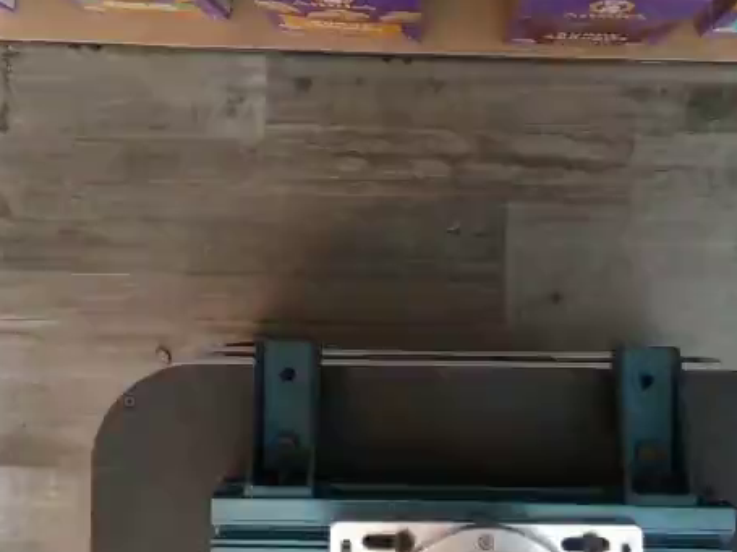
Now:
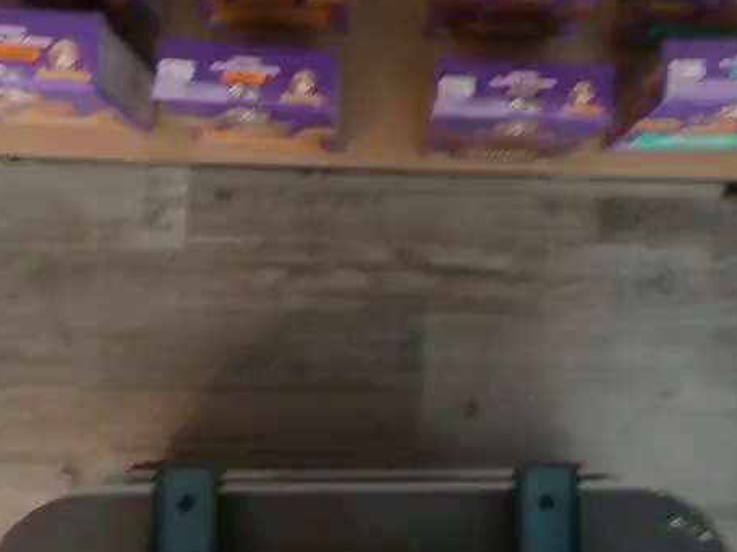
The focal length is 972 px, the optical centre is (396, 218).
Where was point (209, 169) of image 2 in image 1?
[289, 56]
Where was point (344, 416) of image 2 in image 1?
[425, 304]
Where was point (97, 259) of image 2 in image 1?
[181, 148]
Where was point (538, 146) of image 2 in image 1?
[632, 29]
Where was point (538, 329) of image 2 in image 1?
[624, 219]
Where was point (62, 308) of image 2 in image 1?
[148, 195]
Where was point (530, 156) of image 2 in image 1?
[622, 39]
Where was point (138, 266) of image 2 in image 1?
[221, 154]
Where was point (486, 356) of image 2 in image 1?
[569, 247]
